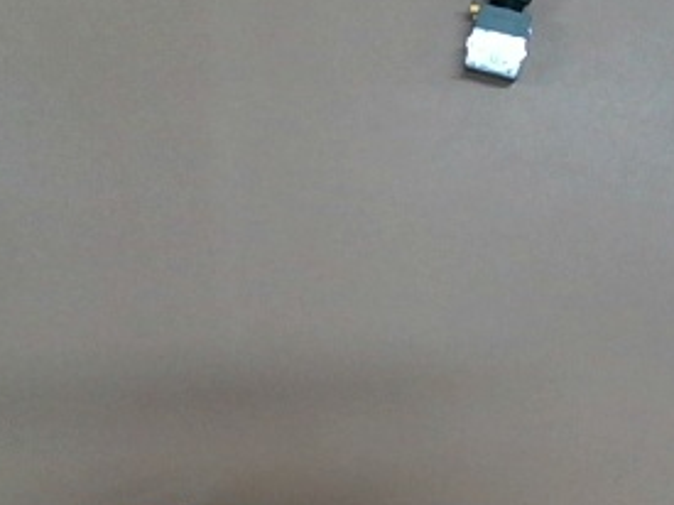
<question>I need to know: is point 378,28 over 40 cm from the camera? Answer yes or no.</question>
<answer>yes</answer>
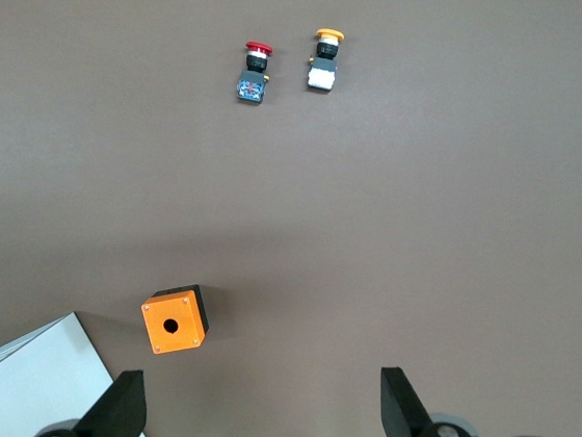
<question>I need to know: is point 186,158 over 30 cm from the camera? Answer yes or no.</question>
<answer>yes</answer>
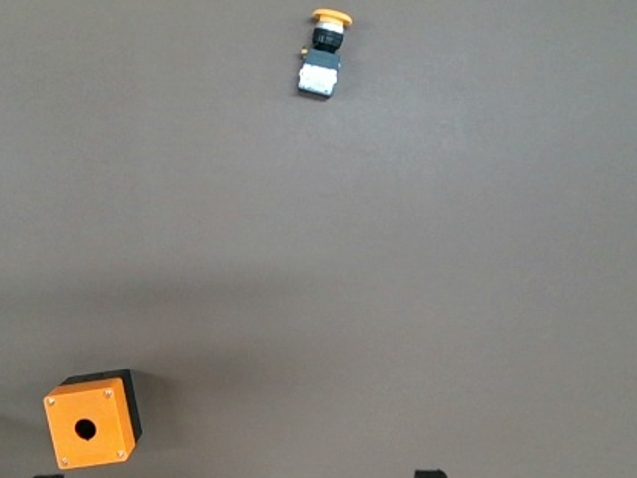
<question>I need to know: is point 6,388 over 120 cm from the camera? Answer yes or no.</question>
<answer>no</answer>
